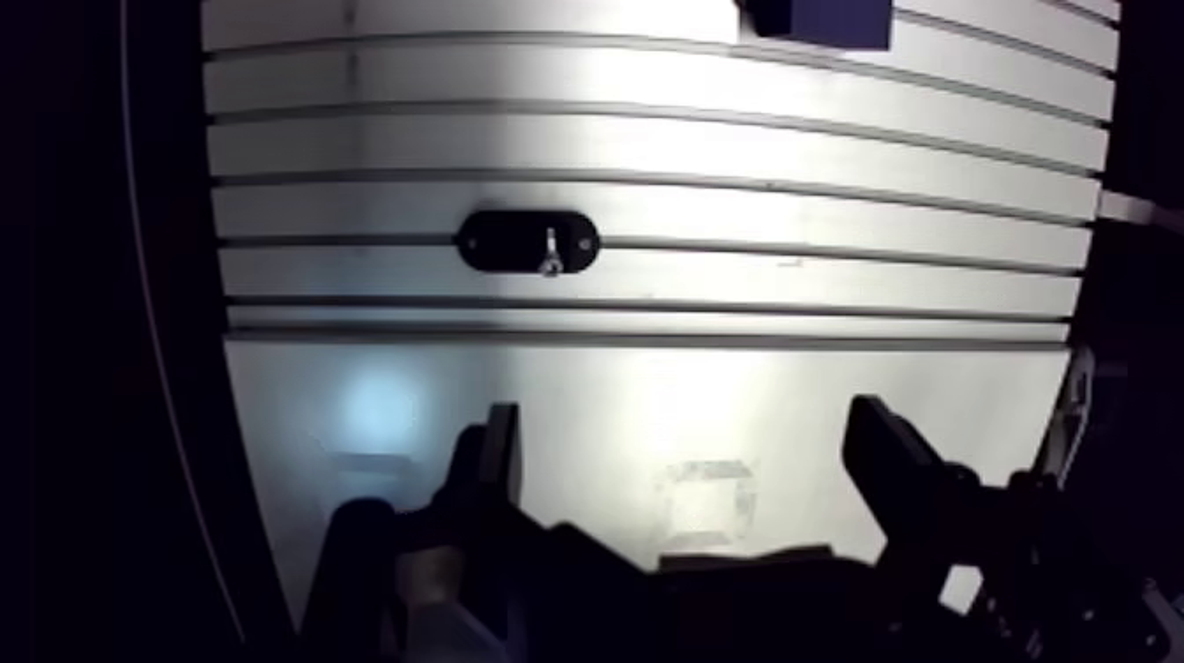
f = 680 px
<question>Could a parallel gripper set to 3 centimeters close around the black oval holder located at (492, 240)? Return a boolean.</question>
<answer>false</answer>
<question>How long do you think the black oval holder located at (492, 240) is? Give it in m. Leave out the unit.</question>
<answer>0.109</answer>
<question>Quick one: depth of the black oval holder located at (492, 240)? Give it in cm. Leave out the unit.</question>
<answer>49.0</answer>
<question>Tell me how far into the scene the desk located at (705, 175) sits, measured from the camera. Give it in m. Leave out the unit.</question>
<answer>0.491</answer>
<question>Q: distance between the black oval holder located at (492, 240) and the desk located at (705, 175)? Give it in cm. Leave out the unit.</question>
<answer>16.6</answer>
